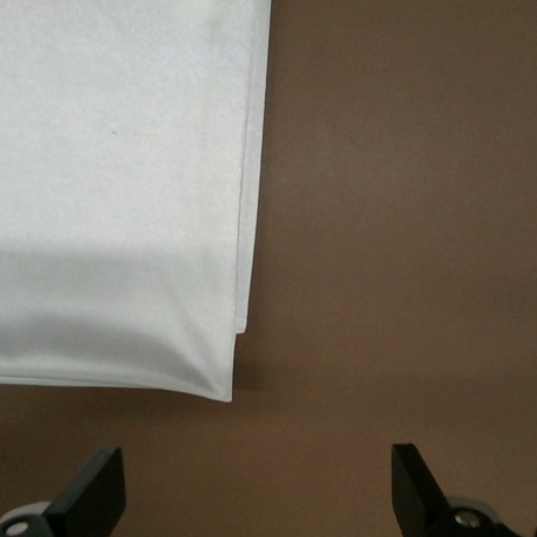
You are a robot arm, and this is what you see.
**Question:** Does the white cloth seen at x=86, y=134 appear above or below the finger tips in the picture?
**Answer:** Above

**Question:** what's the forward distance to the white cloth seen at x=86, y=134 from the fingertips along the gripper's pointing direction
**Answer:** 4.6 inches

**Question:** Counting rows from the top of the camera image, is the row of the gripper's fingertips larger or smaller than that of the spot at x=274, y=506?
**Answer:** Smaller

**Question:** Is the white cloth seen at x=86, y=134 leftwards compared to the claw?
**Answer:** Yep

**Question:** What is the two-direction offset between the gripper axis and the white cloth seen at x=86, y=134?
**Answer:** Left by 4.2 inches and up by 5.3 inches

